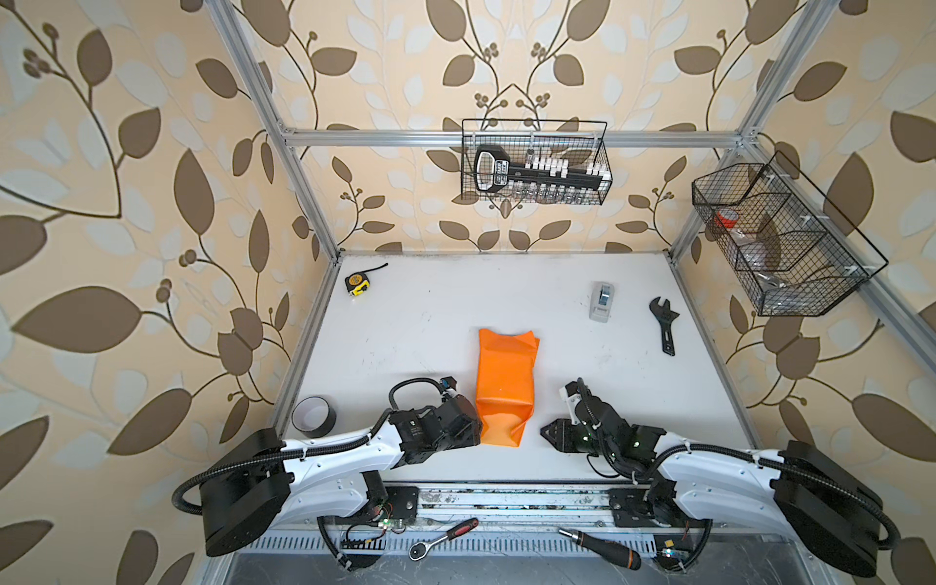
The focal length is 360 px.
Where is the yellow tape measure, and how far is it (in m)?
(356, 283), 1.104 m
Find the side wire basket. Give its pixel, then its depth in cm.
(770, 224), 81.6 cm
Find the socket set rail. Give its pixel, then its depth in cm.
(494, 172), 86.2 cm
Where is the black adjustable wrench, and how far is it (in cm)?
(664, 312), 105.8 cm
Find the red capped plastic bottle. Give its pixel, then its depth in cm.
(727, 217), 89.0 cm
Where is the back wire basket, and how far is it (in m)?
(503, 161), 0.833 m
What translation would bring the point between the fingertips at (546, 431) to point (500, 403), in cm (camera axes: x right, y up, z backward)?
-10.7, 6.6, -0.1
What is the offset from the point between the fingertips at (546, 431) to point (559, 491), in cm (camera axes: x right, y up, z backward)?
1.7, -10.6, 6.6
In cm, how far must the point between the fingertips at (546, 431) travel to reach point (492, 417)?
13.2
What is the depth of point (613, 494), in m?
0.764
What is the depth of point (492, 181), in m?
0.887
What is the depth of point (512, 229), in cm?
119.0
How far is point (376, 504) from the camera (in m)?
0.655
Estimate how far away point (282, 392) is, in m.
0.974
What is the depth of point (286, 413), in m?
0.911
